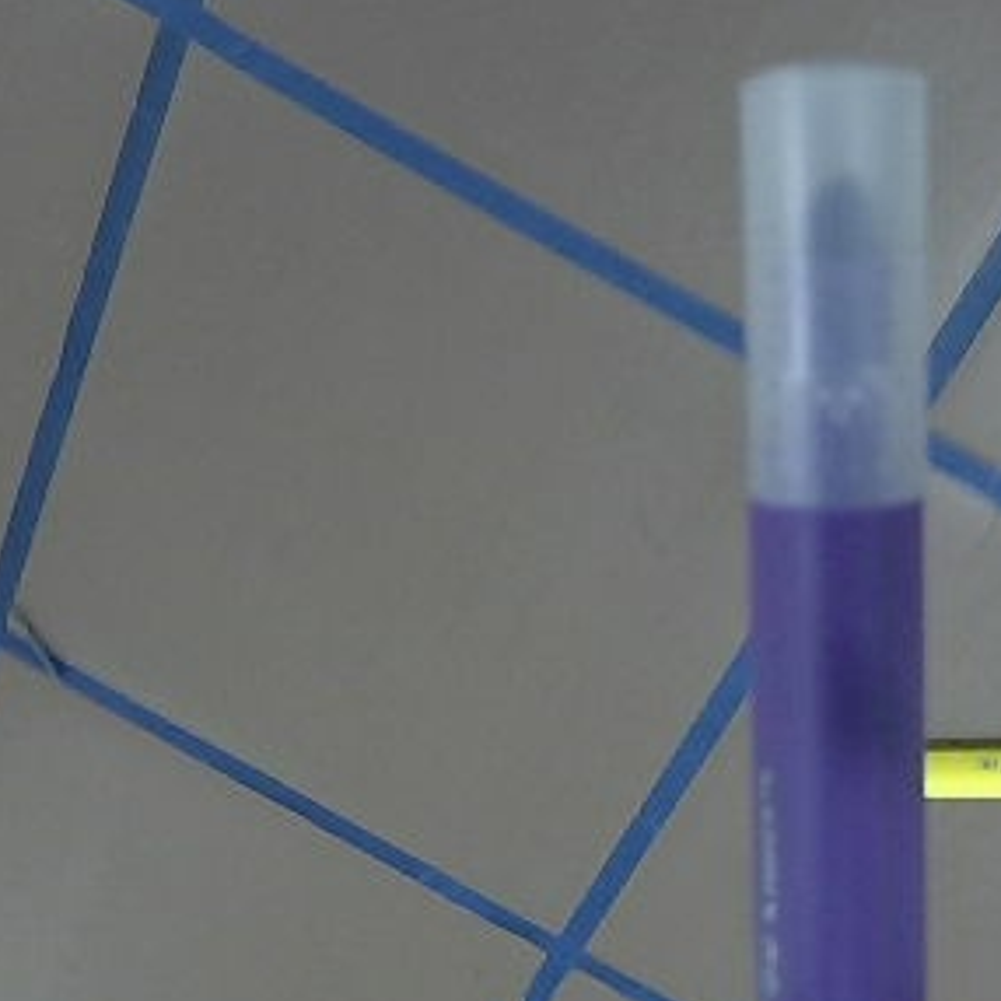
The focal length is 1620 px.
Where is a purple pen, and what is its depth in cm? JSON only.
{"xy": [831, 131], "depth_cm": 13.3}
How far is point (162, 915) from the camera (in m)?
0.632
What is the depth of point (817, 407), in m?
0.135
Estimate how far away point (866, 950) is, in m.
0.139
